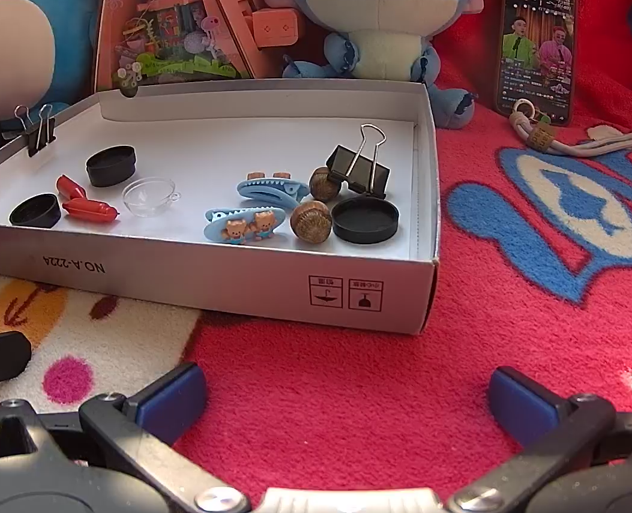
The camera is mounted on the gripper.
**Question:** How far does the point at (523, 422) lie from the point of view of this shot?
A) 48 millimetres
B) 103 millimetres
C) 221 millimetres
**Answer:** B

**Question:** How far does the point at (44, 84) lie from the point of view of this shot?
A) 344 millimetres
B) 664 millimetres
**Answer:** A

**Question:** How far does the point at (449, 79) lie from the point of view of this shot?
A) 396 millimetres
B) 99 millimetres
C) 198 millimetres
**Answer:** A

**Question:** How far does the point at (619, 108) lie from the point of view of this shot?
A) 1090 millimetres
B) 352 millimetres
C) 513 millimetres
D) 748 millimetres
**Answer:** B

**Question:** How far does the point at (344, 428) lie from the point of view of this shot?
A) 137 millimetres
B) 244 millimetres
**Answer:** A

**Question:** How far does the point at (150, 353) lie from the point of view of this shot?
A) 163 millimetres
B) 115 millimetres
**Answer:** A

